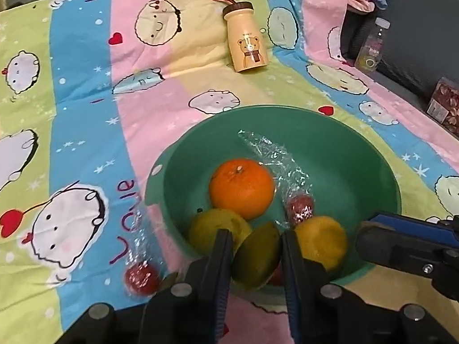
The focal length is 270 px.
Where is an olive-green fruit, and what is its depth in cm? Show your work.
Pixel: (257, 260)
Endpoints: (240, 284), (278, 227)
Size in the image = √((278 - 240)² + (284 - 227)²) = 69 px
True size ≈ 2.9 cm
Distance from the camera = focal length · true size / size in the image = 270 · 2.9 / 69 = 11.3 cm
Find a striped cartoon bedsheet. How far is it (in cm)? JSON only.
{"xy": [71, 65], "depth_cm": 38.6}
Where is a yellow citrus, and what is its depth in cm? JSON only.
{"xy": [324, 241], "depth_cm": 21.4}
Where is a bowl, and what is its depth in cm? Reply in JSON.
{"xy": [366, 164], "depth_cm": 26.6}
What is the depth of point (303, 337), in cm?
6.5
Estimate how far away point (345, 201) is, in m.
0.294
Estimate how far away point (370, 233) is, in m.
0.124
